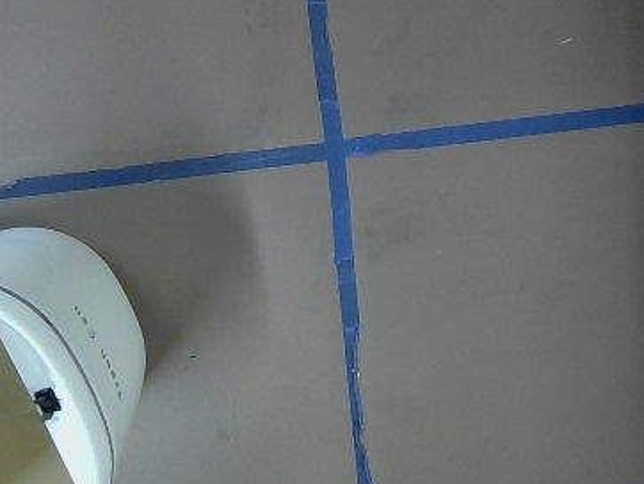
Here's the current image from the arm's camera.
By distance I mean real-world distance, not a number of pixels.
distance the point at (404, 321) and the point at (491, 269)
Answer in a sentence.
The direct distance between the point at (404, 321) and the point at (491, 269) works out to 5.6 cm.

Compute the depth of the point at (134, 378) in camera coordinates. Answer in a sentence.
The distance from the camera to the point at (134, 378) comes out to 40.9 cm.

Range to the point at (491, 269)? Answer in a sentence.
The camera sees the point at (491, 269) at a depth of 45.7 cm.

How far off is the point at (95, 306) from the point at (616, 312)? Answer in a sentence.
The distance from the point at (616, 312) to the point at (95, 306) is 28.3 cm.

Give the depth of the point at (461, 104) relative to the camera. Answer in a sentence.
Measured from the camera, the point at (461, 104) is 43.2 cm away.

